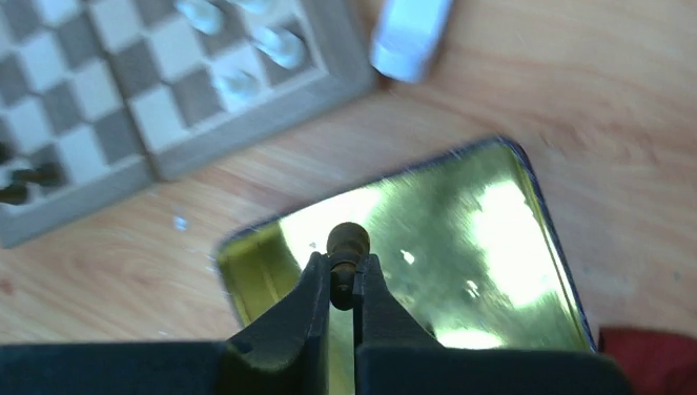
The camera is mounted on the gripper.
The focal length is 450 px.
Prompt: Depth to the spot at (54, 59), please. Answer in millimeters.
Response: 288 mm

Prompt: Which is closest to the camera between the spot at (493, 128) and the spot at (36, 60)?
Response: the spot at (493, 128)

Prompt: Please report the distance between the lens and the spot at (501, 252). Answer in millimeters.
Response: 254 mm

